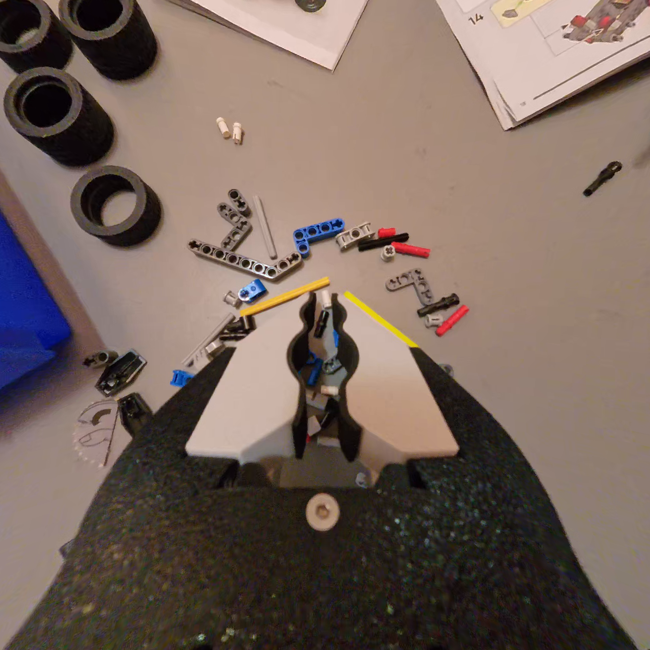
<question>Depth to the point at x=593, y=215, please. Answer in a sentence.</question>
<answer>The point at x=593, y=215 sits 17.2 cm from the camera.</answer>
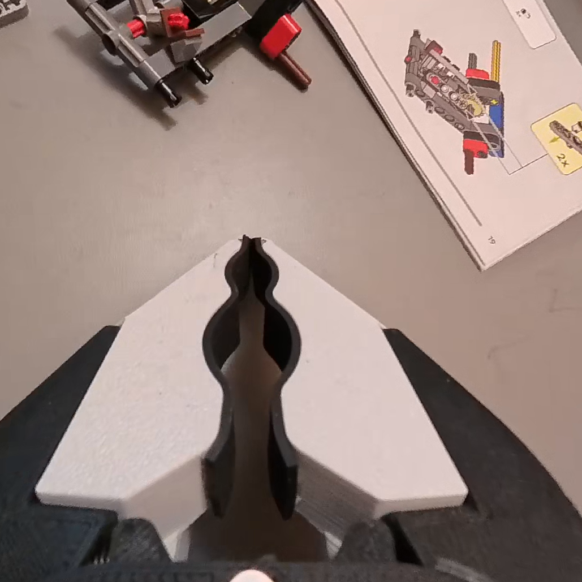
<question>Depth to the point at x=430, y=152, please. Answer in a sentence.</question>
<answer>The point at x=430, y=152 sits 18.3 cm from the camera.</answer>
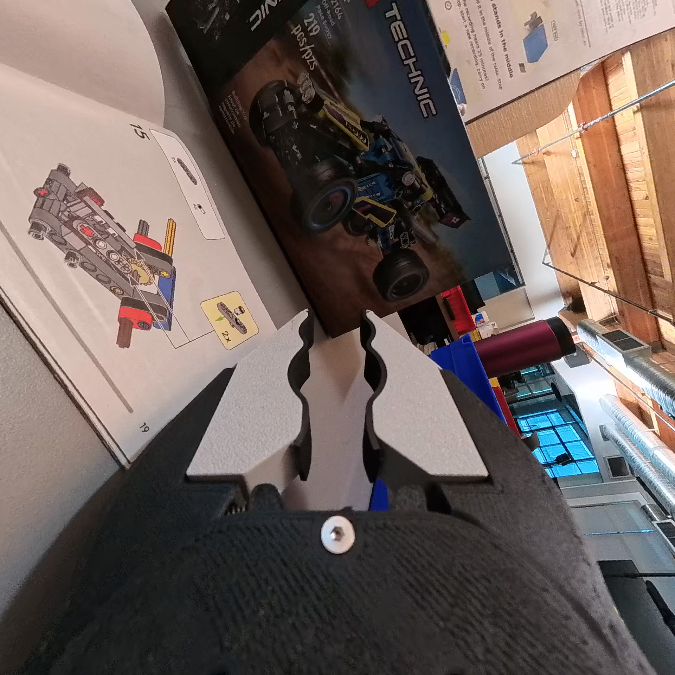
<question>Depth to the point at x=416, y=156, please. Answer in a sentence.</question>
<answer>The point at x=416, y=156 sits 17.5 cm from the camera.</answer>
